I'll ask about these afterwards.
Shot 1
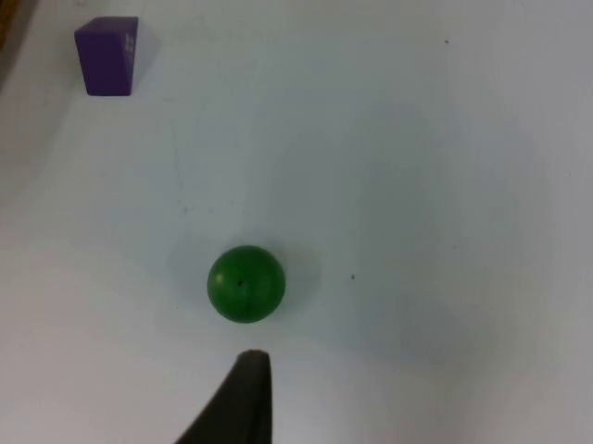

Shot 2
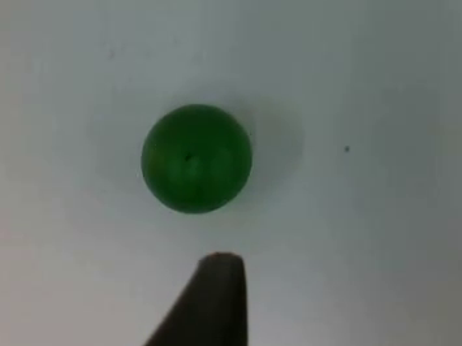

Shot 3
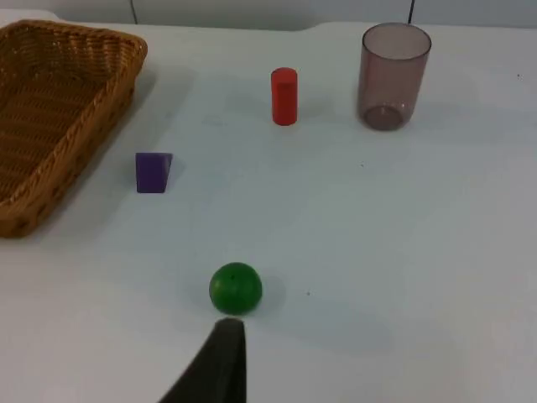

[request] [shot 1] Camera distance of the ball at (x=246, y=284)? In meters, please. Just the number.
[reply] 0.309
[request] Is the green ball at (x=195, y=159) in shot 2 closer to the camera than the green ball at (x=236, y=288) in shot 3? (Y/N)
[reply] Y
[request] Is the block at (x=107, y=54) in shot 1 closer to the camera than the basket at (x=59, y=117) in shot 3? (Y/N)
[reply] Y
